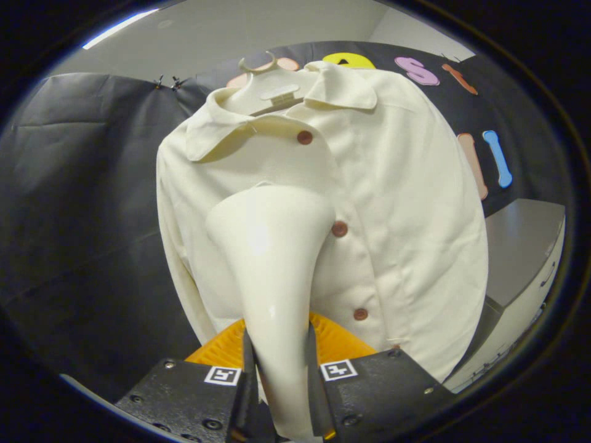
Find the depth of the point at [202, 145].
roughly 17.2 centimetres
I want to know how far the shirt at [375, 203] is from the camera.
roughly 16.7 centimetres
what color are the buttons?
reddish brown
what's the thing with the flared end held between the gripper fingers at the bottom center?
a garment steamer head, by the look of it
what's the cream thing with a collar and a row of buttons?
It's a button-up shirt or jacket on a hanger.
